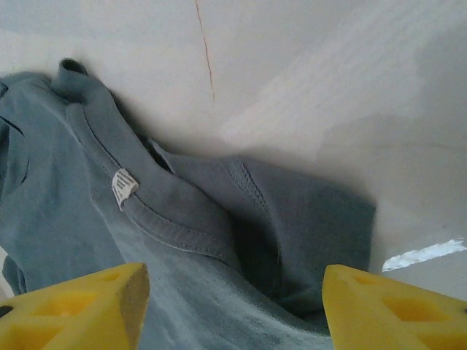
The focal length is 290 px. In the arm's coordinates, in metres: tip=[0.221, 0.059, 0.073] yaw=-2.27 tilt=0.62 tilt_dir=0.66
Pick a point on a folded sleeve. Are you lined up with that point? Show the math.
Folded sleeve: at (314, 219)
Going straight down, the gripper lands at: (289, 226)
Error right in the image: about 0.008 m
Error up in the image: about 0.003 m
Image right, in the arm's axes = (cos(yaw), sin(yaw)) = (cos(-2.27), sin(-2.27)) = (-0.644, -0.765)
Image up, in the arm's axes = (-sin(yaw), cos(yaw)) = (0.765, -0.644)
Move = error right * image right + error up * image up = 0.008 * (-0.644, -0.765) + 0.003 * (0.765, -0.644) = (-0.003, -0.008) m
Target = tip + move = (0.221, 0.059) + (-0.003, -0.008) = (0.218, 0.051) m
Length of the move = sqrt((-0.003)^2 + (-0.008)^2) = 0.009 m
Lined up (within 0.02 m)? 0.009 < 0.02, so yes
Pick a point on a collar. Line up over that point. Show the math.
Collar: at (168, 219)
Going straight down, the gripper lands at: (289, 226)
Error right in the image: about -0.055 m
Error up in the image: about -0.004 m
Image right, in the arm's axes = (cos(yaw), sin(yaw)) = (cos(-2.27), sin(-2.27)) = (-0.644, -0.765)
Image up, in the arm's axes = (-sin(yaw), cos(yaw)) = (0.765, -0.644)
Move = error right * image right + error up * image up = -0.055 * (-0.644, -0.765) + (-0.004) * (0.765, -0.644) = (0.032, 0.045) m
Target = tip + move = (0.221, 0.059) + (0.032, 0.045) = (0.253, 0.104) m
Length of the move = sqrt(0.032^2 + 0.045^2) = 0.055 m
Lined up to begin with (within 0.02 m)? 0.055 >= 0.02, so no
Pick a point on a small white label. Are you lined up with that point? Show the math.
Small white label: at (124, 187)
Going straight down, the gripper lands at: (289, 226)
Error right in the image: about -0.094 m
Error up in the image: about 0.002 m
Image right, in the arm's axes = (cos(yaw), sin(yaw)) = (cos(-2.27), sin(-2.27)) = (-0.644, -0.765)
Image up, in the arm's axes = (-sin(yaw), cos(yaw)) = (0.765, -0.644)
Move = error right * image right + error up * image up = -0.094 * (-0.644, -0.765) + 0.002 * (0.765, -0.644) = (0.062, 0.071) m
Target = tip + move = (0.221, 0.059) + (0.062, 0.071) = (0.283, 0.130) m
Length of the move = sqrt(0.062^2 + 0.071^2) = 0.094 m
Lined up (within 0.02 m)? 0.094 >= 0.02, so no
